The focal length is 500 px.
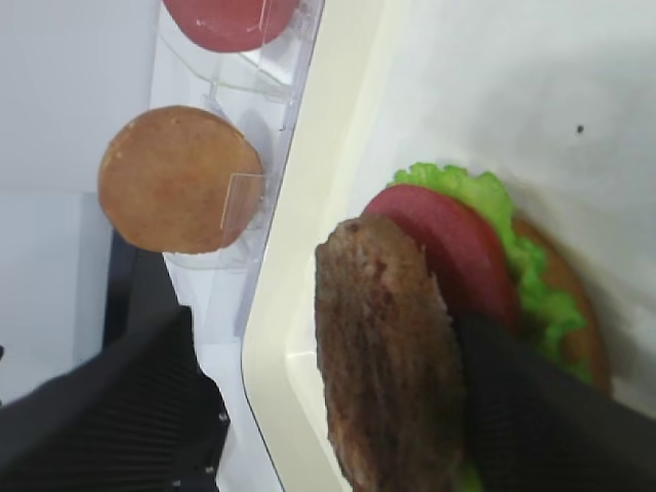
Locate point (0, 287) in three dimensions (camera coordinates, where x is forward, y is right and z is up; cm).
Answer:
(130.1, -85.1, -14.7)

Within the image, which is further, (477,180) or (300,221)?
(300,221)

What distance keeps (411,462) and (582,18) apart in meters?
0.124

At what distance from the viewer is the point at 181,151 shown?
291 mm

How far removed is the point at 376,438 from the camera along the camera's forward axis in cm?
12.9

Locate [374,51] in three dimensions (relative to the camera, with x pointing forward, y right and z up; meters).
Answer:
(0.223, 0.019, 0.080)

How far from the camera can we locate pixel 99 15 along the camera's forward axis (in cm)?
64.1

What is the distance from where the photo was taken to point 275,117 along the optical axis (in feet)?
1.042

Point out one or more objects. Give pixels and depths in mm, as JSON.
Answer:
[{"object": "tomato slice", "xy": [451, 251], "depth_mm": 136}]

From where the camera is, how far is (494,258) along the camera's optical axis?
127mm

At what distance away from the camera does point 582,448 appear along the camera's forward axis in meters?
0.066

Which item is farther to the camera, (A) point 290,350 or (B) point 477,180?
(A) point 290,350

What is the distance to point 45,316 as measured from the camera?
138.6 centimetres

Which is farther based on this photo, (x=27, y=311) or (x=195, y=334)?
(x=27, y=311)

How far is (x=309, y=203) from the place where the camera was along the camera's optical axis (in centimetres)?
25.7

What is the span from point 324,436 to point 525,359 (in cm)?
19.2

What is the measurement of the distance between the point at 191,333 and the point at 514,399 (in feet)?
0.238

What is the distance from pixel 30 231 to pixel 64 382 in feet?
4.567
